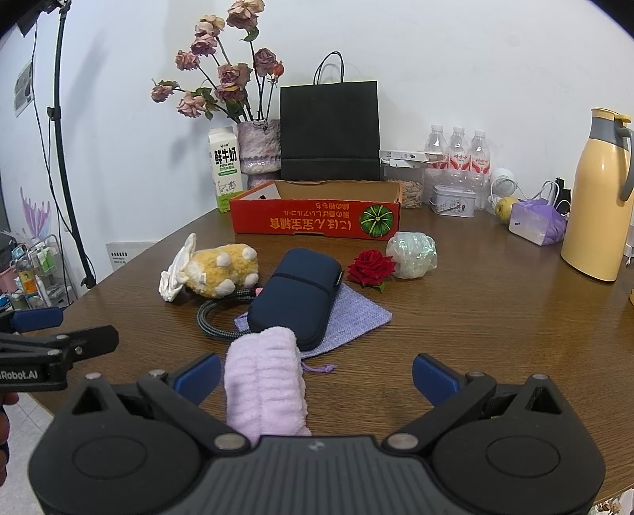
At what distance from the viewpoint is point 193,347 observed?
27.8 cm

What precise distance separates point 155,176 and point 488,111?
113.0 centimetres

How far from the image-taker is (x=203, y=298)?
36.2 centimetres

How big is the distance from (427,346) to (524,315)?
0.149m

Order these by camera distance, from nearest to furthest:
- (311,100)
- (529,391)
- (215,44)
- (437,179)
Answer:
(529,391) < (215,44) < (311,100) < (437,179)

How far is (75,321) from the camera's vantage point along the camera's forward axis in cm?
32.0

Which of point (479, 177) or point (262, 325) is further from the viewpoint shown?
point (479, 177)

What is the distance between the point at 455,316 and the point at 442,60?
72.2 cm

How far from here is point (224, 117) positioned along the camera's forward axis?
0.784 meters

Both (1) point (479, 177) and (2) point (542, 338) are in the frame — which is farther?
(1) point (479, 177)

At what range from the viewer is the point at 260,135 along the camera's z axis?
2.227ft

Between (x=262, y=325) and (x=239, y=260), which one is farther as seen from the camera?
(x=239, y=260)

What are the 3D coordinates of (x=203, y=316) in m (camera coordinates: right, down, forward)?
(-0.119, 0.032, 0.287)

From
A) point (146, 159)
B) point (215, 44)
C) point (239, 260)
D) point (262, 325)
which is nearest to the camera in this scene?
point (262, 325)

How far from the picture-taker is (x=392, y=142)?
0.728 meters

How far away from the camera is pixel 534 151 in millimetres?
617

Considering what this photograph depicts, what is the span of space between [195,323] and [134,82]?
1.081 meters

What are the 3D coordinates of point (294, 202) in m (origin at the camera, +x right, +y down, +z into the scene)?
(-0.043, -0.150, 0.513)

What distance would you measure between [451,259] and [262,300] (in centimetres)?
31.4

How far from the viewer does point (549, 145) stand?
0.588 meters

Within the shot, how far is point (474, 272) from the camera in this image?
39.6 centimetres

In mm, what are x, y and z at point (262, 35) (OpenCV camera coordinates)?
(-167, -747, 629)

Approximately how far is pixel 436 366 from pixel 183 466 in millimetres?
97
